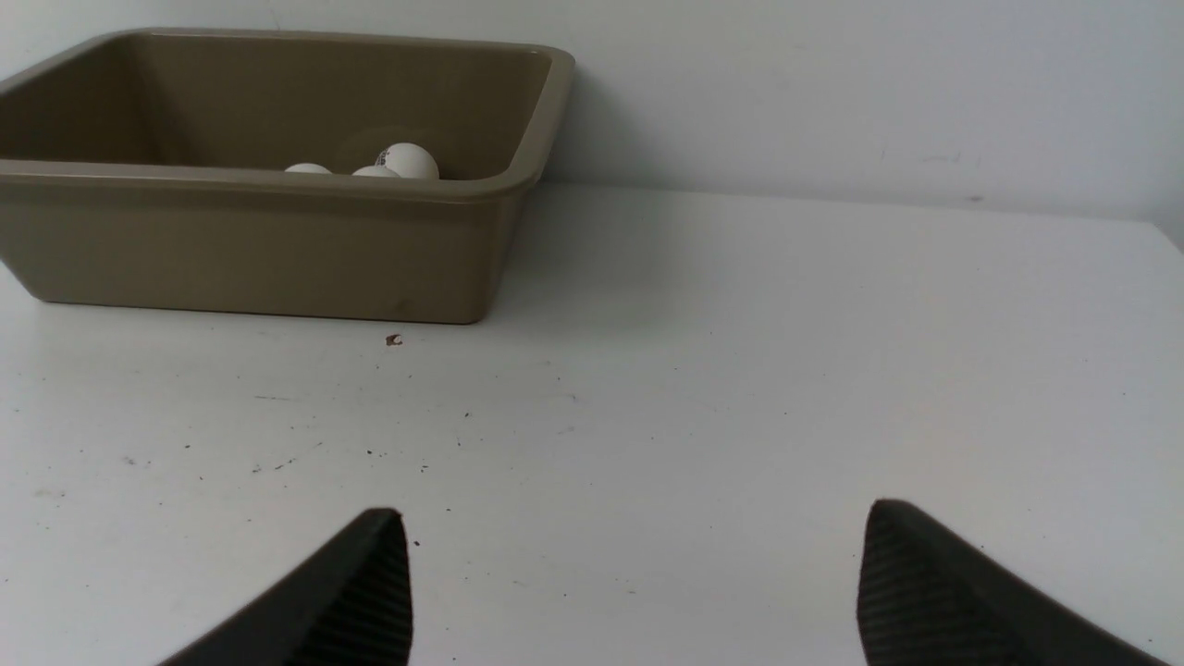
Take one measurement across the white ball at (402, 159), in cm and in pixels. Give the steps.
True size ~ 3.6 cm
Edges: (378, 158), (436, 161)
Size in pixels = sqrt((436 - 378)**2 + (161 - 158)**2) = 58 px
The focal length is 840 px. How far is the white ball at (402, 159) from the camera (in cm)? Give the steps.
Distance = focal length * true size / size in pixels = 840 * 3.6 / 58 = 52.1 cm
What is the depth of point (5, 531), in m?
0.32
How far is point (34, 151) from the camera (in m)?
0.46
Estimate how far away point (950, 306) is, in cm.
47.6
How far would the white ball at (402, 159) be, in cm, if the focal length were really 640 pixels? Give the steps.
Distance = focal length * true size / size in pixels = 640 * 3.6 / 58 = 39.7 cm
